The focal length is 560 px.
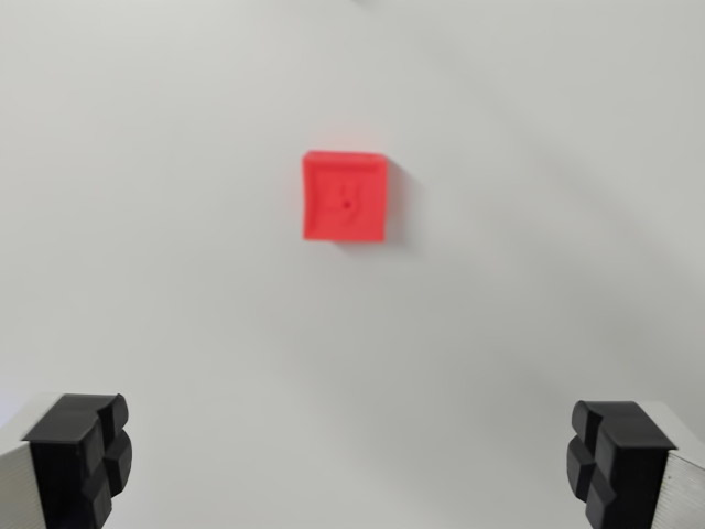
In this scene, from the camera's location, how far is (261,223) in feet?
1.341

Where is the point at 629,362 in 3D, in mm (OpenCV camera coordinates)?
(211, 75, 442)

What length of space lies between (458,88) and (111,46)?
0.235m

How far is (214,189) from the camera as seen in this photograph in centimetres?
40.2

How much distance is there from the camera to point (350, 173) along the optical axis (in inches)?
14.03

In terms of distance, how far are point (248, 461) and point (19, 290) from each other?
220 millimetres

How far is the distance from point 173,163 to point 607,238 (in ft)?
1.049

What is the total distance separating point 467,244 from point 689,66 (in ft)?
0.623

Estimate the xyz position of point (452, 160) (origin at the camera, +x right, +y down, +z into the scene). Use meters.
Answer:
(0.065, -0.076, 0.398)

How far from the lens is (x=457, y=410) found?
0.453 metres

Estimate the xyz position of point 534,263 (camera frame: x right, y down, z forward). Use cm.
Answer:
(13.0, -0.2, 41.9)

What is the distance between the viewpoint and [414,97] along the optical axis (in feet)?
1.266

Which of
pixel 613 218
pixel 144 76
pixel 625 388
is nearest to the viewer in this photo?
pixel 144 76

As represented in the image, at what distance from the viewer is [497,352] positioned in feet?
1.439

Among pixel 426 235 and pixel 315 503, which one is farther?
pixel 315 503

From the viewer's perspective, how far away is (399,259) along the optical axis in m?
0.417

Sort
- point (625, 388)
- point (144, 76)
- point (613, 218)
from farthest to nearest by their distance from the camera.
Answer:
point (625, 388) → point (613, 218) → point (144, 76)

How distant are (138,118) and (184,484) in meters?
0.295

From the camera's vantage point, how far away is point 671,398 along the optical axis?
452mm

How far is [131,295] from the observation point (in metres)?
0.422

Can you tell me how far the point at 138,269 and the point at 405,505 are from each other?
292mm

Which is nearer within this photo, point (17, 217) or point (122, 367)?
point (17, 217)
